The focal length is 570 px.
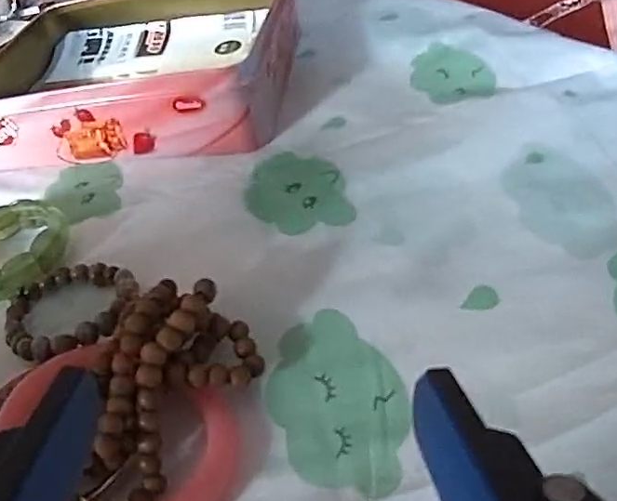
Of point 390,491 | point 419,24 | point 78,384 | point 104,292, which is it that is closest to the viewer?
point 78,384

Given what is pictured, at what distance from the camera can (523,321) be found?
182 millimetres

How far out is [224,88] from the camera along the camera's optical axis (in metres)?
0.260

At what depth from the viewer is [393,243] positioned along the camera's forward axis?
0.723 ft

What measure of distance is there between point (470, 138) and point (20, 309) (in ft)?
0.702

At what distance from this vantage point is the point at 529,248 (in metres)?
0.204

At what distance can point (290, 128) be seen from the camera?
29.4 centimetres

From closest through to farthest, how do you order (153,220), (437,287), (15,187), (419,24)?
1. (437,287)
2. (153,220)
3. (15,187)
4. (419,24)

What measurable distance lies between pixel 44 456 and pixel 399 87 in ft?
0.896

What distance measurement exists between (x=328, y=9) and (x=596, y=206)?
0.260 meters

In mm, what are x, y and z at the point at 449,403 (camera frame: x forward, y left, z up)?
(95, -25, -26)

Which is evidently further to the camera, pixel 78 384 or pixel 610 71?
pixel 610 71

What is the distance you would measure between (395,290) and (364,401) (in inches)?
1.82

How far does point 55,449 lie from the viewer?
7.6 centimetres

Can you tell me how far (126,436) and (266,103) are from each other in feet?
0.611

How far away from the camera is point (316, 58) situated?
34.6 cm

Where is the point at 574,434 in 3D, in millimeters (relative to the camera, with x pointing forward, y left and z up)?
(147, -78, -53)

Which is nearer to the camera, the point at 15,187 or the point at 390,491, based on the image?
the point at 390,491

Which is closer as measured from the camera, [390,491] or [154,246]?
[390,491]

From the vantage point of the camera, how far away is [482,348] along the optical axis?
0.179 metres

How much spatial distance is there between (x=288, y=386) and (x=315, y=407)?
0.041 feet

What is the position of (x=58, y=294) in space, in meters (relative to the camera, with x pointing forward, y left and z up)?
(0.228, 0.107, -0.020)

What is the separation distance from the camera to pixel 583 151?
233mm
